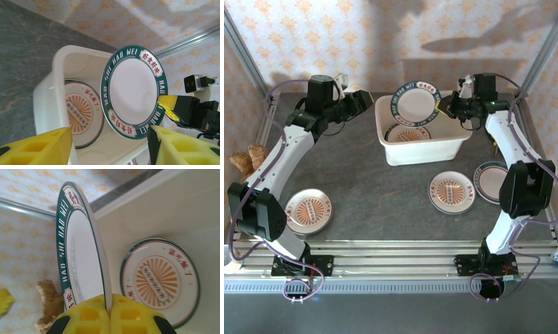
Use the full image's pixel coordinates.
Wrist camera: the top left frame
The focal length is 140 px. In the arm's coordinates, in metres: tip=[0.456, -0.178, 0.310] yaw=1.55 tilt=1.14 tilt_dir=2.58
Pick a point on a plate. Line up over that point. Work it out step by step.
Plate: pixel (134, 90)
Going straight down, the gripper lands at: (4, 141)
Offset right in the picture ≈ 0.155 m
Offset up in the picture ≈ 0.097 m
Picture right, in the arm's axes = (cos(yaw), sin(yaw)) = (cos(1.55), sin(1.55)) = (0.021, 1.000)
Picture up, in the arm's axes = (-sin(yaw), cos(yaw)) = (-1.000, 0.021)
Move = offset right × picture right + offset up × picture up = 0.155 × (0.021, 1.000) + 0.097 × (-1.000, 0.021) = (-0.094, 0.157) m
New position = tip + move = (0.456, -0.178) + (-0.094, 0.157) = (0.362, -0.021) m
Length of the move = √((-0.094)² + 0.157²) = 0.183 m
Lined up to begin with (within 0.02 m)? 0.183 ≥ 0.02, so no
